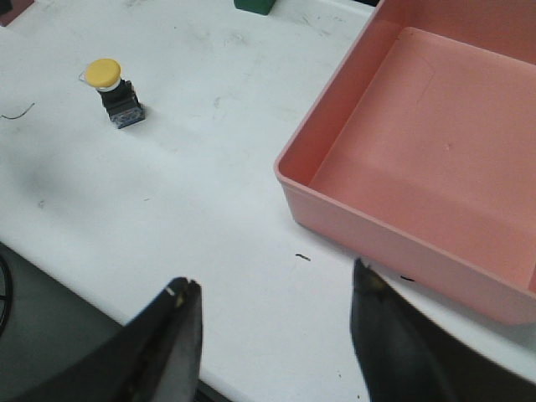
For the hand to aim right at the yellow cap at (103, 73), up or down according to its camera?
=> up
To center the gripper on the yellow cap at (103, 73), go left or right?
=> left
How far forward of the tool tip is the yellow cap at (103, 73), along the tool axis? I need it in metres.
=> 0.344 meters
